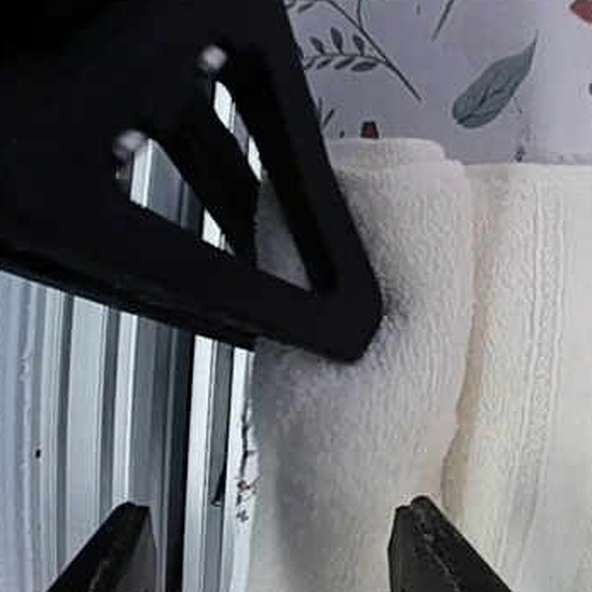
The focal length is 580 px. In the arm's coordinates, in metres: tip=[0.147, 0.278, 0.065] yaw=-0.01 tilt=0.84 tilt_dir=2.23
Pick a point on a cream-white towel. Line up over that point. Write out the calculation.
Cream-white towel: pixel (352, 437)
Going straight down, the gripper lands at: (323, 503)
Error right in the picture ≈ 0.006 m
Error up in the picture ≈ 0.014 m
Picture right, in the arm's axes = (cos(yaw), sin(yaw)) = (cos(-0.01), sin(-0.01)) = (1.000, -0.010)
Picture up, in the arm's axes = (-sin(yaw), cos(yaw)) = (0.010, 1.000)
Move = error right × picture right + error up × picture up = 0.006 × (1.000, -0.010) + 0.014 × (0.010, 1.000) = (0.006, 0.014) m
Goal = tip + move = (0.147, 0.278) + (0.006, 0.014) = (0.153, 0.292) m
Length of the move = √(0.006² + 0.014²) = 0.015 m
Lined up before the move (within 0.02 m)? 0.015 < 0.02, so yes
